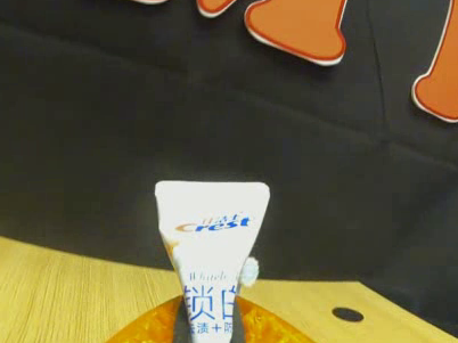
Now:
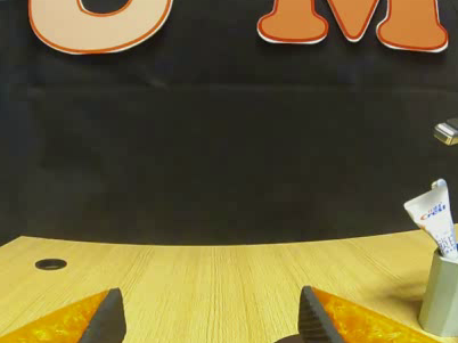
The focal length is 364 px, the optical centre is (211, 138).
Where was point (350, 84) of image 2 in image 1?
[185, 73]
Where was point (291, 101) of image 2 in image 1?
[90, 72]
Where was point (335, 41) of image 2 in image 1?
[182, 9]
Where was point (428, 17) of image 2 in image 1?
[327, 17]
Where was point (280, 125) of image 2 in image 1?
[67, 100]
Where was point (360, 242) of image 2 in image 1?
[155, 276]
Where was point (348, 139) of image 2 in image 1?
[154, 141]
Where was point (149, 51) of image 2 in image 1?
out of view
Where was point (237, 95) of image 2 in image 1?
[26, 47]
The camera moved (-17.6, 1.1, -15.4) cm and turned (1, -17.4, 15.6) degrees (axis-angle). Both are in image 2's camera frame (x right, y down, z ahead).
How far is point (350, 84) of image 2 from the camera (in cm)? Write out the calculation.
Same point in image 1: (185, 73)
Lens distortion: too large to triangulate
Depth by eye ≈ 62.1 cm
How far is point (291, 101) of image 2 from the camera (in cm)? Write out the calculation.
Same point in image 1: (90, 72)
Lens distortion: too large to triangulate
Depth by eye ≈ 62.9 cm
